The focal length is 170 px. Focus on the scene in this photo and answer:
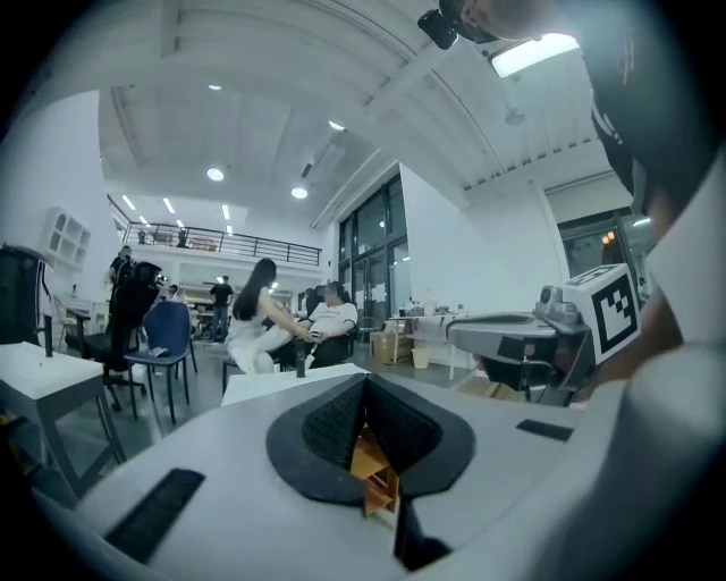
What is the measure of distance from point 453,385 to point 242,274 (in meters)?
6.634

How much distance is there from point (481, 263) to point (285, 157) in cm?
560.0

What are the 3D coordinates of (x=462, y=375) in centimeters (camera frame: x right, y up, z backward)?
(121.4, -111.2, -182.8)

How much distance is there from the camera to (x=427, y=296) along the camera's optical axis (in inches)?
116.24

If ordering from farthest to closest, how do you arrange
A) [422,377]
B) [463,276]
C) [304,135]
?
[304,135], [463,276], [422,377]

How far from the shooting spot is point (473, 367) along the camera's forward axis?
1.945m

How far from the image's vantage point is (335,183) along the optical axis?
530.9cm

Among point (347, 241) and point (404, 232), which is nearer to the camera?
point (404, 232)

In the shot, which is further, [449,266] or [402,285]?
[402,285]

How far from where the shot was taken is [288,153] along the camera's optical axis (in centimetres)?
392.7

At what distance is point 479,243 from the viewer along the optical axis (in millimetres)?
2237

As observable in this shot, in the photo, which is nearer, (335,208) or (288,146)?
(288,146)

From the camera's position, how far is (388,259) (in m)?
4.264

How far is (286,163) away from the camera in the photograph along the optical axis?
4270 mm

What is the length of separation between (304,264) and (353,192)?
3.318 meters

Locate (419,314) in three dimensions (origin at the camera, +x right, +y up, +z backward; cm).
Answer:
(74.9, -39.6, -228.9)

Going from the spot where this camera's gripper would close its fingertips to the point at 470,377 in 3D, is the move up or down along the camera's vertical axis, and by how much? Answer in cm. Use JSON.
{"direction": "down", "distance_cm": 110.3}

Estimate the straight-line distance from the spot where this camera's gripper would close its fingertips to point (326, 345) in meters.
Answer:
1.416

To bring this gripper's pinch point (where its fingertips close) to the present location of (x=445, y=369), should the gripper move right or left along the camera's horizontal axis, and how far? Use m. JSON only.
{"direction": "right", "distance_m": 1.103}

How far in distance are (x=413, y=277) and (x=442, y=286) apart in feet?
2.177

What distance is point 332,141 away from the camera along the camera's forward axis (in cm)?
370.7

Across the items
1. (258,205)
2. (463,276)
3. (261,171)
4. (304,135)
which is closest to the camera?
(463,276)

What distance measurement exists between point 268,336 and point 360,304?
13.848 feet

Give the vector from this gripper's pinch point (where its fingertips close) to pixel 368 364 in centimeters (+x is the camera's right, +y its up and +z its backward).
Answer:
(3.8, -115.5, -237.6)

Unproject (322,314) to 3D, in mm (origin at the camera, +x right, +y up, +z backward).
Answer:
(-426, -287, -1676)

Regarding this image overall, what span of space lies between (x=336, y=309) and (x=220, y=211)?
21.271 ft

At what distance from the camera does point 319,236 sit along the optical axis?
7346mm
